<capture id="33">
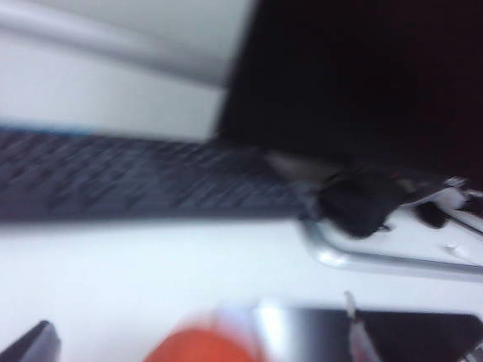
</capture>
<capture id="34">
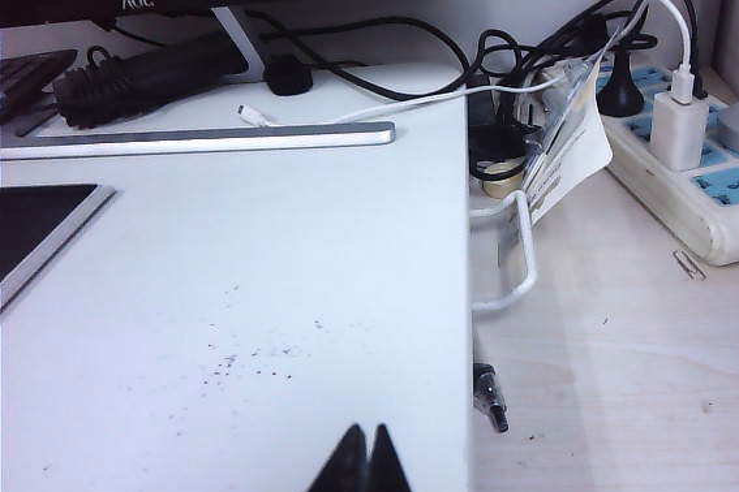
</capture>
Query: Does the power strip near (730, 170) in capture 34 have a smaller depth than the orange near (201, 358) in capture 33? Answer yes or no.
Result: no
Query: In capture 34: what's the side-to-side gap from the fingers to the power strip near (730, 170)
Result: right 0.193 meters
